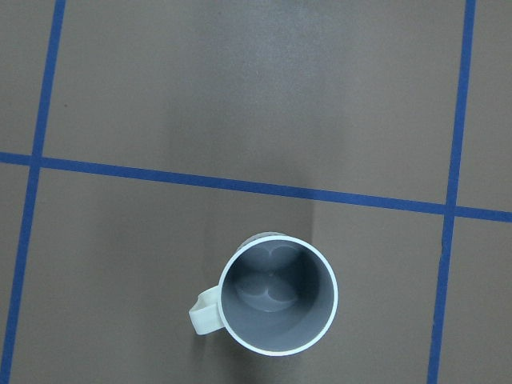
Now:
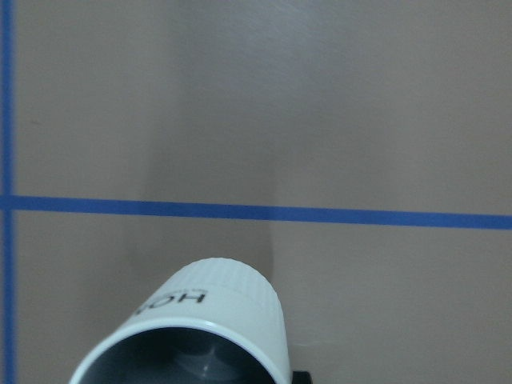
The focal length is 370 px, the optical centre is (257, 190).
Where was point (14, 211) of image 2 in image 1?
[38, 168]
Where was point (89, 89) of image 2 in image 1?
[107, 85]
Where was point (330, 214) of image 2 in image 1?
[273, 192]
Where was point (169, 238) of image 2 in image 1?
[153, 198]
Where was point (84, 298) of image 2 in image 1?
[83, 238]
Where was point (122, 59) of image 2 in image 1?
[134, 67]
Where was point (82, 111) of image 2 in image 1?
[100, 101]
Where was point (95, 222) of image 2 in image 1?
[99, 181]
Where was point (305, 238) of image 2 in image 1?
[253, 207]
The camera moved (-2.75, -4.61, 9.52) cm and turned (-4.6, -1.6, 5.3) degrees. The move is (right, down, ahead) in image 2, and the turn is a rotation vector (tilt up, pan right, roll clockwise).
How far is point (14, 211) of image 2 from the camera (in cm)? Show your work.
Match in image 1: (38, 168)
Lens distortion: small
Corrected for the turn = (38, 168) rotated by (4.6, 1.6, -5.3) degrees = (48, 158)
Parallax in y = 158 - 211 = -53 px
Pixels from centre = 158 - 190 = -32 px
Depth = (focal length × move down - pixels from centre × move ahead) / parallax = (370 × (-4.61) - (-32) × 9.52) / (-53) = (-1705.7 - (-304.64)) / (-53) = -1401.06 / (-53) = 26.4 cm
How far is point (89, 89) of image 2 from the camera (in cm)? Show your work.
Match in image 1: (107, 85)
Lens distortion: small
Corrected for the turn = (107, 85) rotated by (4.6, 1.6, -5.3) degrees = (105, 68)
Parallax in y = 68 - 89 = -21 px
Pixels from centre = 68 - 190 = -122 px
Depth = (focal length × move down - pixels from centre × move ahead) / parallax = (370 × (-4.61) - (-122) × 9.52) / (-21) = (-1705.7 - (-1161.44)) / (-21) = -544.26 / (-21) = 25.9 cm
